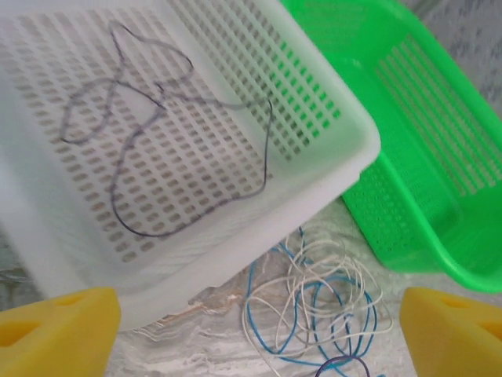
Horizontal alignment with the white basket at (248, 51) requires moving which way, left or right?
It's left for the white basket.

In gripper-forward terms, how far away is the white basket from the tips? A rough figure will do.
11 inches forward.

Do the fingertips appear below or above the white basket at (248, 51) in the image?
The fingertips appear below the white basket at (248, 51) in the image.

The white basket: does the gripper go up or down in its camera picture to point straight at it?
Go up to aim at the white basket.

